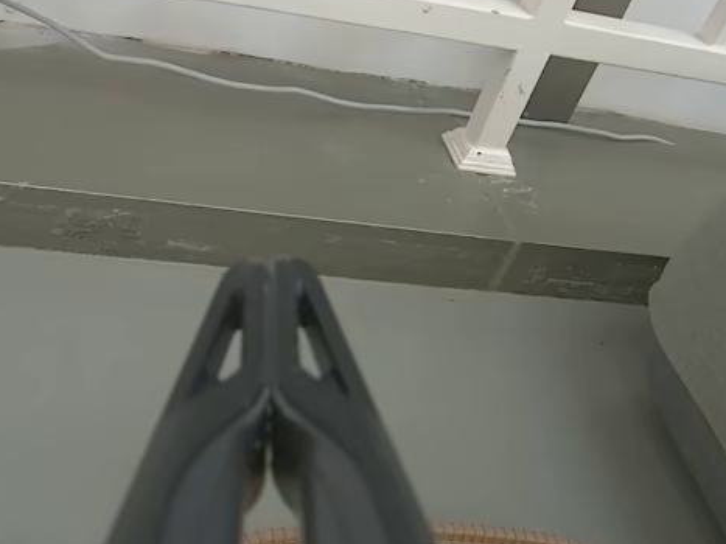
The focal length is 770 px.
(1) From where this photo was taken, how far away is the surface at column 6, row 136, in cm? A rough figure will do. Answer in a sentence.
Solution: From where the picture was taken, the surface at column 6, row 136 is about 69 centimeters away.
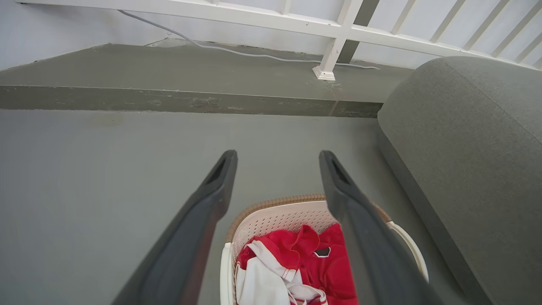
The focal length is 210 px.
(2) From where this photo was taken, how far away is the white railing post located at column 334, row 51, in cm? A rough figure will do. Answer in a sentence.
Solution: From where the picture was taken, the white railing post located at column 334, row 51 is about 69 centimeters away.
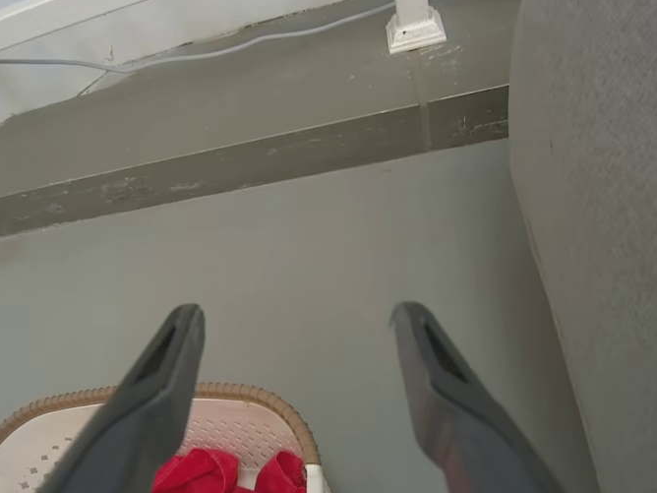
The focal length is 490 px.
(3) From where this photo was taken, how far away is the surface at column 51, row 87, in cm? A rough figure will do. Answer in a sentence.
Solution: From where the picture was taken, the surface at column 51, row 87 is about 85 centimeters away.
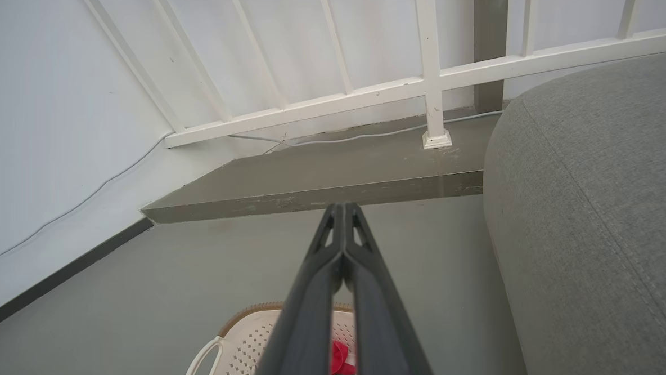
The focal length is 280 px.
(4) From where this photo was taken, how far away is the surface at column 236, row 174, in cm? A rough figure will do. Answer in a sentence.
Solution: From where the picture was taken, the surface at column 236, row 174 is about 94 centimeters away.
